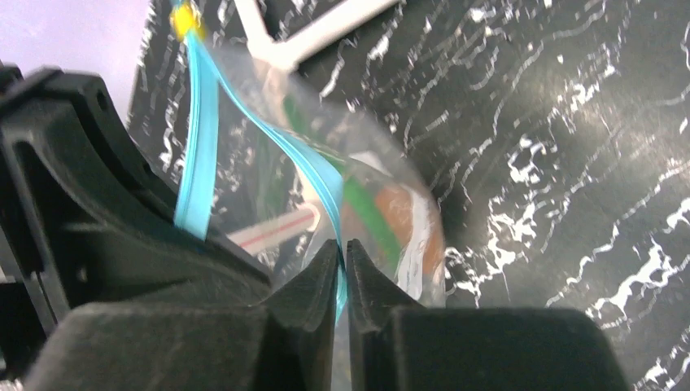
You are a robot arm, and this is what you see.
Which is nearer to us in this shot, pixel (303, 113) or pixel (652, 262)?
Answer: Pixel (652, 262)
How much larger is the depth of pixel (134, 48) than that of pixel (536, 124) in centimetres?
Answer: About 26.5cm
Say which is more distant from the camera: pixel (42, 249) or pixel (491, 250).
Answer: Pixel (491, 250)
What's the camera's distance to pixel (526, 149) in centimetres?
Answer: About 32.3cm
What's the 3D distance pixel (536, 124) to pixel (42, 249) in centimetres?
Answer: About 34.7cm
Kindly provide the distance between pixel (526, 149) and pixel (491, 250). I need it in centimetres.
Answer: About 10.5cm
